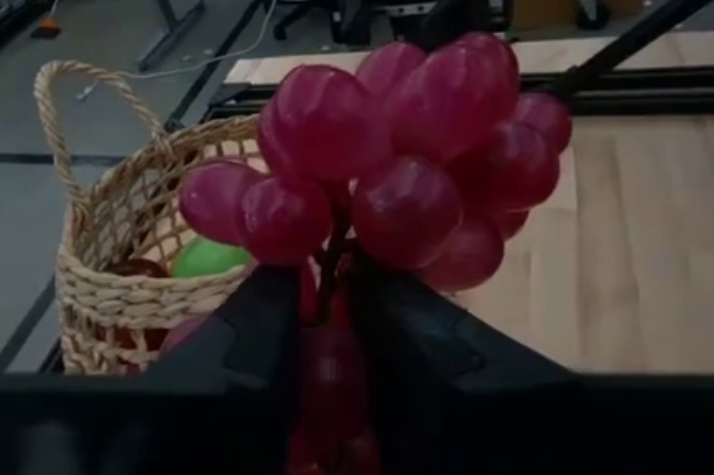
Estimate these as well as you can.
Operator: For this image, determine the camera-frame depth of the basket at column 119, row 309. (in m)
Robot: 0.335 meters
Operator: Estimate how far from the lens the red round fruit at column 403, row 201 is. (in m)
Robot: 0.089 meters
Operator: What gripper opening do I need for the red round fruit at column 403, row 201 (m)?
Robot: 0.017 meters
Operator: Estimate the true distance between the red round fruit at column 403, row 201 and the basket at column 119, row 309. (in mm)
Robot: 286 millimeters
